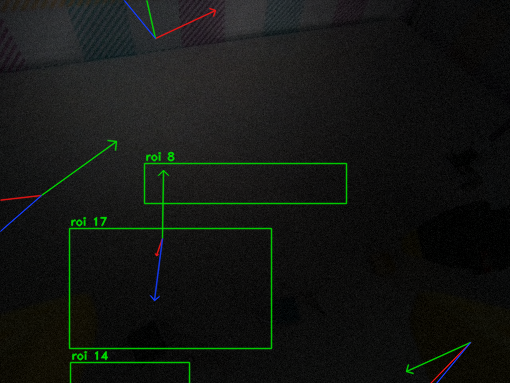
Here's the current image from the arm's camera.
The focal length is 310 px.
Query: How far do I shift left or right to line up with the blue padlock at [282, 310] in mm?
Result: Right: 33 mm
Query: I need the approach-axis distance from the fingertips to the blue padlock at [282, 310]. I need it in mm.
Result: About 168 mm
